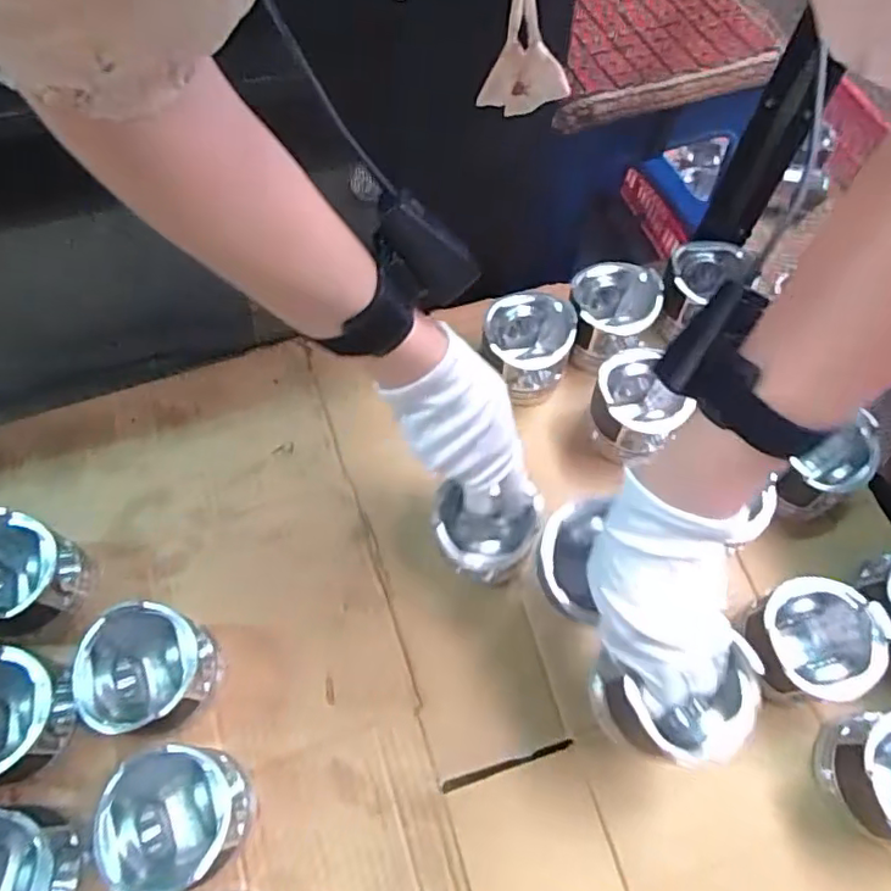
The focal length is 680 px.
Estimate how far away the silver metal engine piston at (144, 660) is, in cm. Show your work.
Edges: (70, 669), (219, 669)
True size: about 11.0 cm
Size in pixels = 219 - 70 = 149 px
Distance = focal length * true size / size in pixels = 680 * 11.0 / 149 = 50.2 cm
